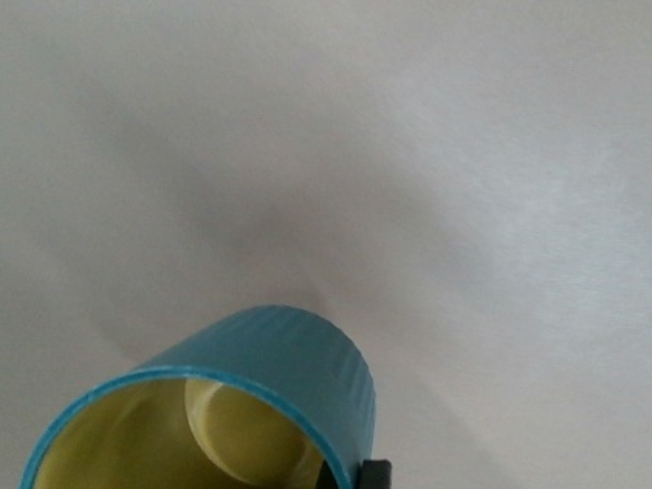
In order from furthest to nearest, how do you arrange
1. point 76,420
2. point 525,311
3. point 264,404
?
point 525,311 → point 264,404 → point 76,420

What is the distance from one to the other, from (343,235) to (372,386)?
6.9cm

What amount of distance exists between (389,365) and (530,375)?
0.211 feet

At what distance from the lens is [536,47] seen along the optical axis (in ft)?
0.812

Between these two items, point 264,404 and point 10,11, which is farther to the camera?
point 10,11

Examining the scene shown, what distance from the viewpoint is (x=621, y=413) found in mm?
255

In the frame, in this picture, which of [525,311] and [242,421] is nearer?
[242,421]

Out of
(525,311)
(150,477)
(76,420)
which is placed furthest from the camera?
(525,311)

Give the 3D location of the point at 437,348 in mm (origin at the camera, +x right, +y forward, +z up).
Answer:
(51, 267, -48)

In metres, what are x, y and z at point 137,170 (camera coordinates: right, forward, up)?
(-0.084, 0.283, 0.033)

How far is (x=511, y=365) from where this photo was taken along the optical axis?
262 mm

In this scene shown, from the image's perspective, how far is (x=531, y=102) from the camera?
9.84 inches

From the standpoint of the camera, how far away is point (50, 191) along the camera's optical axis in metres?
0.291

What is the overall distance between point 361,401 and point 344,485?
69 millimetres

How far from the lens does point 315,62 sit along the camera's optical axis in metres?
0.264

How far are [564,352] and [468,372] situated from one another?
0.044 metres

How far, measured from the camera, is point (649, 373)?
252 mm

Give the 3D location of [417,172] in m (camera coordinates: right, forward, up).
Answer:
(0.040, 0.261, 0.031)

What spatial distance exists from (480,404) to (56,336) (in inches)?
7.98

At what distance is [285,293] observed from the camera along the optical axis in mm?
277

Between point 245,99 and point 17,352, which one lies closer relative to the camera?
point 245,99

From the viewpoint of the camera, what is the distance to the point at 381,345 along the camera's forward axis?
271 mm

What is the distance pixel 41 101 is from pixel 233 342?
0.601ft
